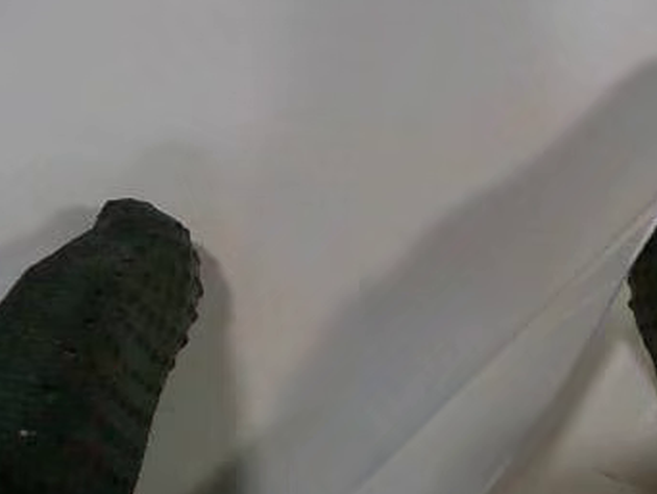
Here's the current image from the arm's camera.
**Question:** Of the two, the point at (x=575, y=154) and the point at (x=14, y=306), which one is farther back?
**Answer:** The point at (x=575, y=154)

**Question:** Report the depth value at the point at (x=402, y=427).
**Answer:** 10cm

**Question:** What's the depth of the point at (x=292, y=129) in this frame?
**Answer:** 11cm

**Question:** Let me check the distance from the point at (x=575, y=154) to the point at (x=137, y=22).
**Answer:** 7cm

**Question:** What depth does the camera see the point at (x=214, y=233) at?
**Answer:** 11cm

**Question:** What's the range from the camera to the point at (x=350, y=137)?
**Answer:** 12cm

